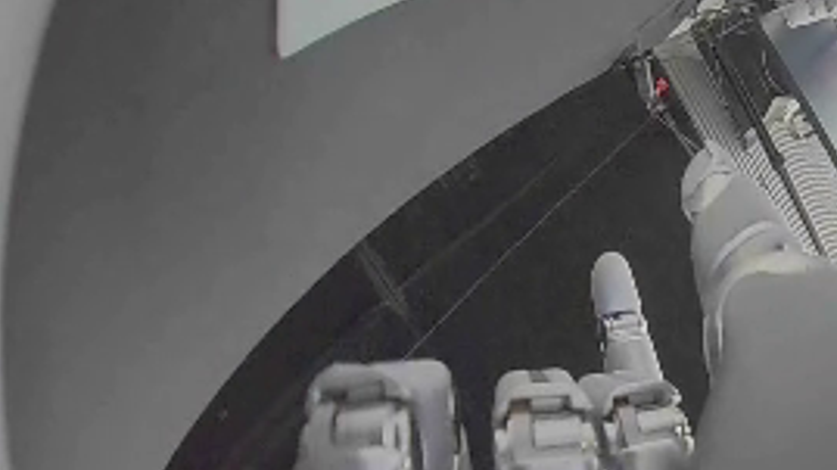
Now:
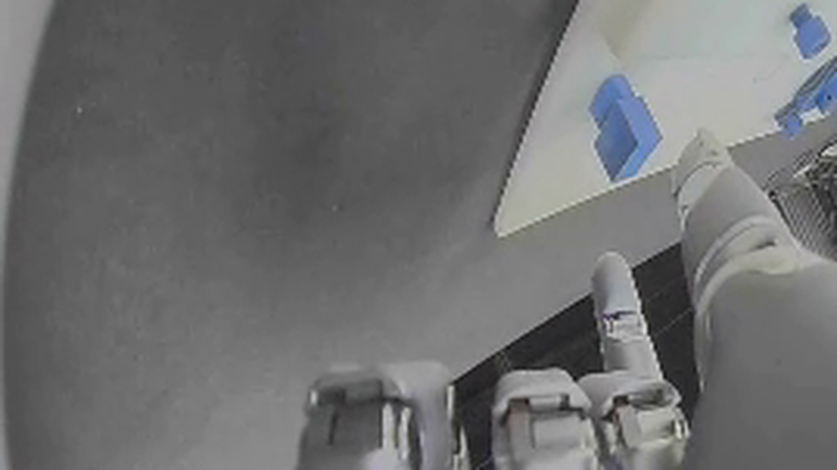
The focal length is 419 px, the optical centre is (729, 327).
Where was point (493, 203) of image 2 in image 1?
[269, 15]
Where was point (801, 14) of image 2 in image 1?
out of view
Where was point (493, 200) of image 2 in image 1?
[268, 11]
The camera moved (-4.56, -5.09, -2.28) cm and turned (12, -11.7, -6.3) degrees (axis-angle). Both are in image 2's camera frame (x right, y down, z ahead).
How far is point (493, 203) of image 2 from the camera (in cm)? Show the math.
Match in image 1: (269, 15)
Lens distortion: too large to triangulate
Depth ≈ 16.9 cm
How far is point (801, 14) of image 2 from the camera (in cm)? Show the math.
Match in image 1: out of view, so can't triangulate
Depth ≈ 13.9 cm
